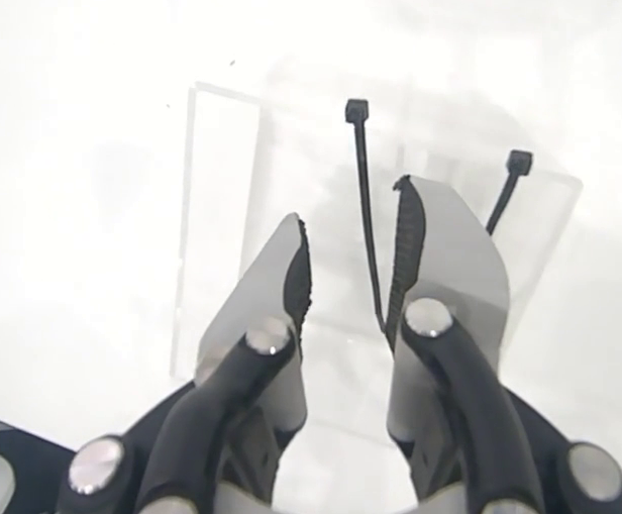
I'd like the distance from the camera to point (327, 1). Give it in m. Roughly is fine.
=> 0.12 m
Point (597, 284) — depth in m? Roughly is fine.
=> 0.14 m
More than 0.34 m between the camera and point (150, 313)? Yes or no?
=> no
